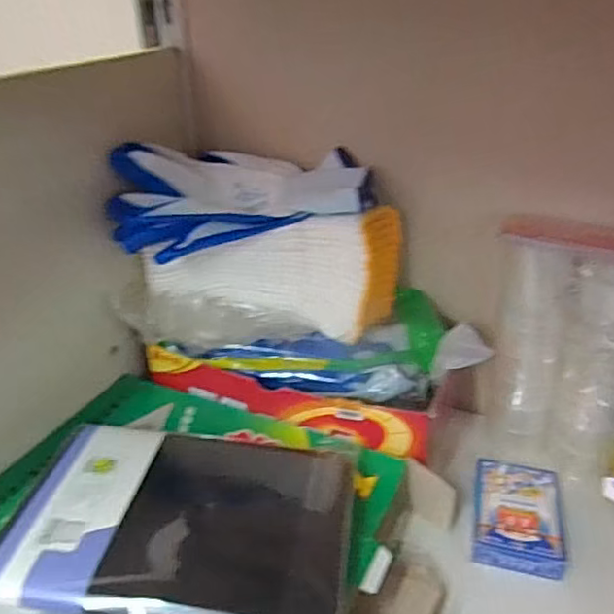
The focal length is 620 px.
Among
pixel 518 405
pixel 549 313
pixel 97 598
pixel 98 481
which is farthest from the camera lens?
pixel 518 405

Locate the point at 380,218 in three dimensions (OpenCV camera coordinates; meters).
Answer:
(0.058, -0.070, 0.485)

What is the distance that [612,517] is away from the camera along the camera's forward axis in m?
0.462

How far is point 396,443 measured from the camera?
467 mm

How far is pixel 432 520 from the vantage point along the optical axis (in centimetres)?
46.9

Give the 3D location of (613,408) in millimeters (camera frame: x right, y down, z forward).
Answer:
(234, 78, 471)

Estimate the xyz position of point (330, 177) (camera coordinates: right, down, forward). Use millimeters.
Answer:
(20, -107, 512)

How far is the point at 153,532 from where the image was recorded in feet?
1.619

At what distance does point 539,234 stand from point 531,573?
9.42 inches

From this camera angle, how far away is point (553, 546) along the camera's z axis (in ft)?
1.411

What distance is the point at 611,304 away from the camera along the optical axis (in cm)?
45.4

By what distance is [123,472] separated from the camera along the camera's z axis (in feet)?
1.392

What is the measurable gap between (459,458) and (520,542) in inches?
5.01

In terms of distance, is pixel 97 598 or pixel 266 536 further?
pixel 266 536

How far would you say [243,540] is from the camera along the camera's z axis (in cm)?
53.1

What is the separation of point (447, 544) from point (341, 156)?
318mm

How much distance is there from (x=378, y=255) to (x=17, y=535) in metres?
0.313

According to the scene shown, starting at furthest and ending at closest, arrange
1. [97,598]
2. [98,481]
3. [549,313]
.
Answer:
1. [549,313]
2. [98,481]
3. [97,598]

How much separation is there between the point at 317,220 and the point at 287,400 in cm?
15.2

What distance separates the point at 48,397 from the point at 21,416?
25 millimetres

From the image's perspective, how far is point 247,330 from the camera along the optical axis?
0.481 metres

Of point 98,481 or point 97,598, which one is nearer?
point 97,598
